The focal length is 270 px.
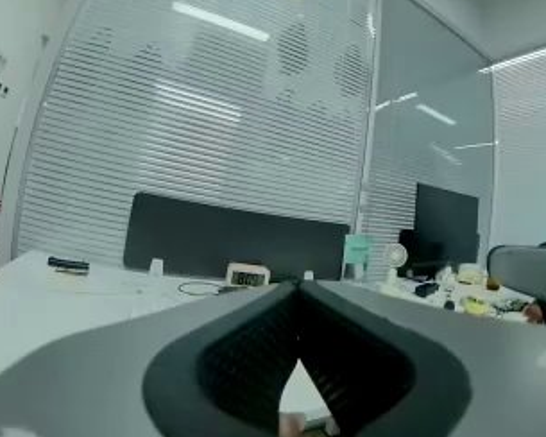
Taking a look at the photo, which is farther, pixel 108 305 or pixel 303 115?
pixel 303 115

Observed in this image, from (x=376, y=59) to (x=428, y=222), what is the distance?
0.84 metres

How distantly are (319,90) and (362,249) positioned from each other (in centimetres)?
71.6

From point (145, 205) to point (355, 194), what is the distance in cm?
84.2

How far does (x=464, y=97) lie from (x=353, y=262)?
145.4cm

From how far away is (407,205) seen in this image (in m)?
1.30

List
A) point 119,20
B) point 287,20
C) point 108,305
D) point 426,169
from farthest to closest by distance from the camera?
1. point 426,169
2. point 287,20
3. point 119,20
4. point 108,305

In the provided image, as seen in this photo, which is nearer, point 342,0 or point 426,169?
point 342,0

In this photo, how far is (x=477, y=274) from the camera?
49.78 inches

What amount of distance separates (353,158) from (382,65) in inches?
21.71

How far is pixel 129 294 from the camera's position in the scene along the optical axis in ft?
2.25

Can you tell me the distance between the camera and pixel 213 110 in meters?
0.90

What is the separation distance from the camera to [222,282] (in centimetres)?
93.2

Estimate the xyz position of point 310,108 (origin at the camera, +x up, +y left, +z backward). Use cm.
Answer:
(45.3, -15.3, -104.4)

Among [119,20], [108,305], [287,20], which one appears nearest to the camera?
[108,305]

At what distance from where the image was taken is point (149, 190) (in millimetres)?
854

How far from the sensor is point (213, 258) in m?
0.91

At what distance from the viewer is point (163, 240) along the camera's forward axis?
0.84 meters

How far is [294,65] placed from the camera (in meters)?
0.99

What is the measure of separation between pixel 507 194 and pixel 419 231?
1.24 metres

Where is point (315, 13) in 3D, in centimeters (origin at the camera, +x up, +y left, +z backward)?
(93.6, -18.5, -100.1)

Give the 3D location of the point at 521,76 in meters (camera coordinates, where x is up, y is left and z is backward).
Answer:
(1.047, -2.020, -1.449)
